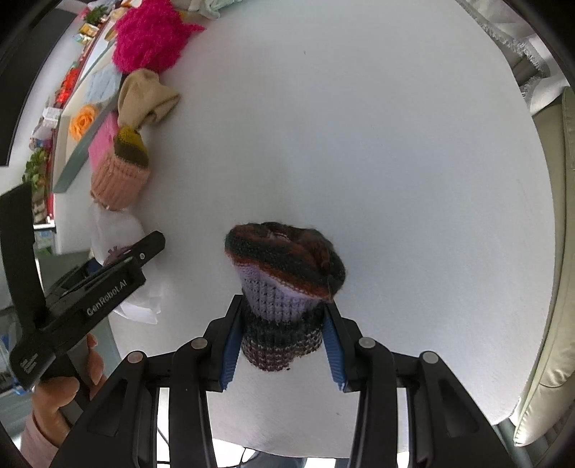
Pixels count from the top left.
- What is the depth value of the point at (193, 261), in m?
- It's about 0.157m away.
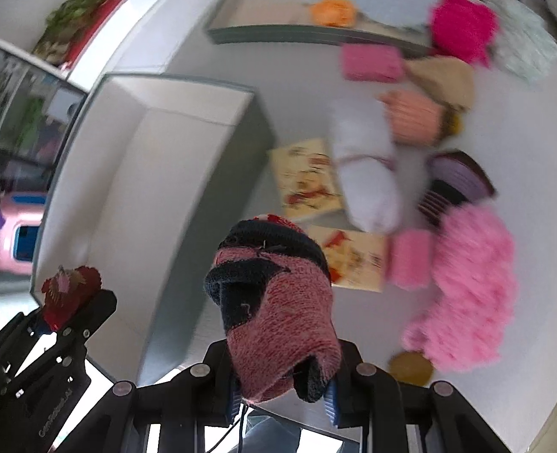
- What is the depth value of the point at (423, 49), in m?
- It's about 0.213m away.
